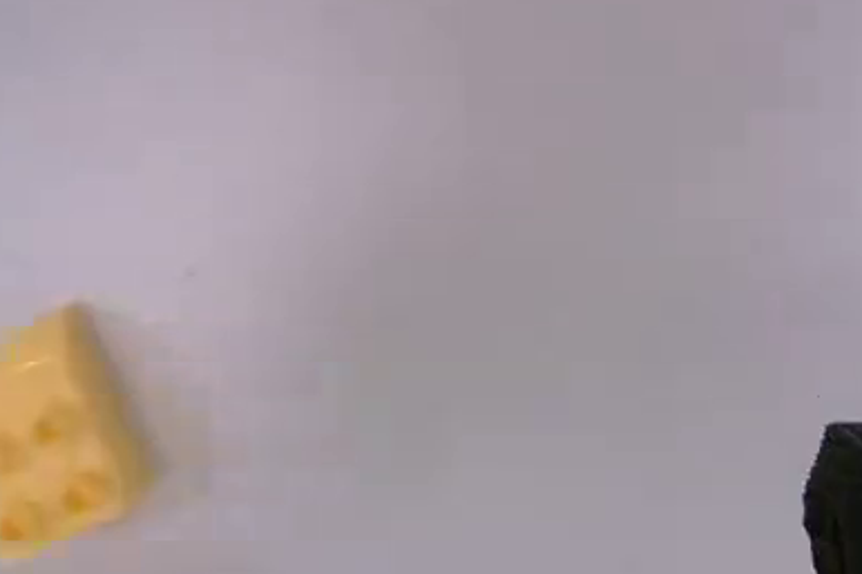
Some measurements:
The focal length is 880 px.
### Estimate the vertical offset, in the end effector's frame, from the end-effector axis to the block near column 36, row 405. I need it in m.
down by 0.06

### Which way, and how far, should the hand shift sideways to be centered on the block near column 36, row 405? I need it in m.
left by 0.08

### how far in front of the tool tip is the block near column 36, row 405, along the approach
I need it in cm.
7

